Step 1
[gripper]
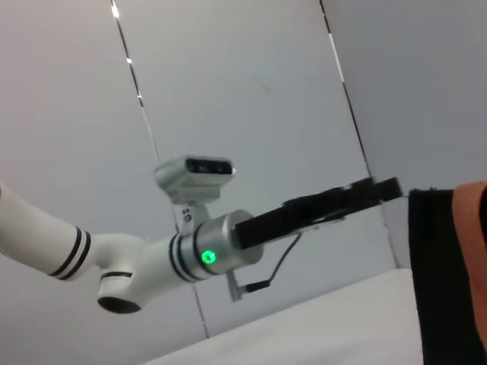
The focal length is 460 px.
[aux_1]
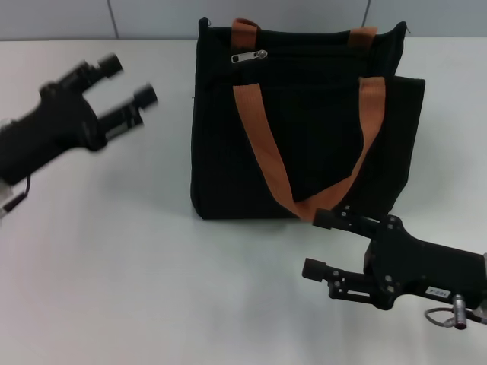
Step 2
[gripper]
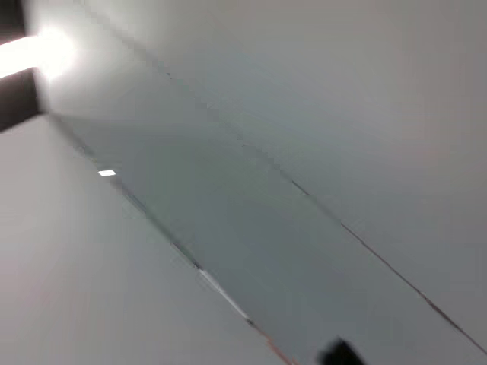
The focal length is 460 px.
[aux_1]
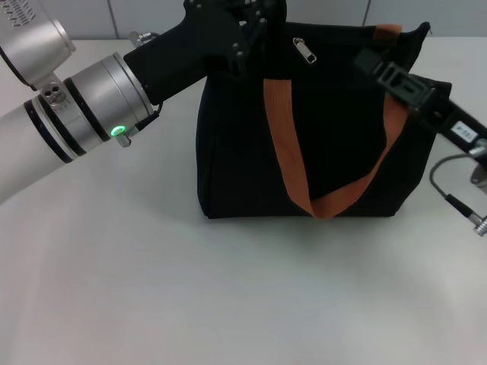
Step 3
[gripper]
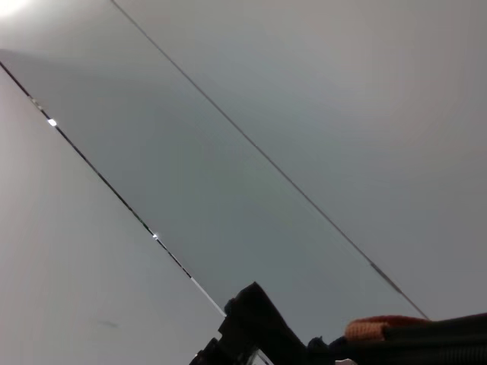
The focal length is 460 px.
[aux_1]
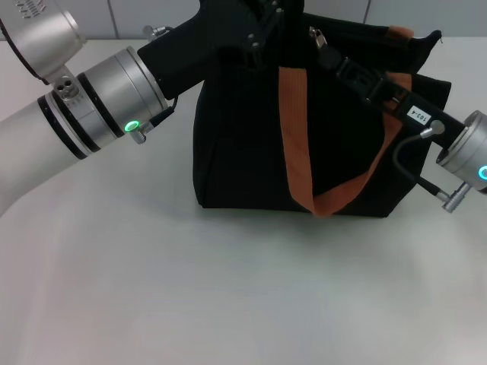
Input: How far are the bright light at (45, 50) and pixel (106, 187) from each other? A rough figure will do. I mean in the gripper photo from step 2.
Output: 30 cm
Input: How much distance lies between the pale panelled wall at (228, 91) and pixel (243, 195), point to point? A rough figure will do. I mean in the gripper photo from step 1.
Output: 20 cm
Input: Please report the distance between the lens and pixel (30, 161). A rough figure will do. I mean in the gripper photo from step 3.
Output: 88 cm
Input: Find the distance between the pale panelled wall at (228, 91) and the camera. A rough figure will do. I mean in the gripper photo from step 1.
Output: 87 cm
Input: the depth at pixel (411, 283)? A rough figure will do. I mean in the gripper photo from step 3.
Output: 51 cm
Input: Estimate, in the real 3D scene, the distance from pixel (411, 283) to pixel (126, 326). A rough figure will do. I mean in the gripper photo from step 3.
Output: 50 cm
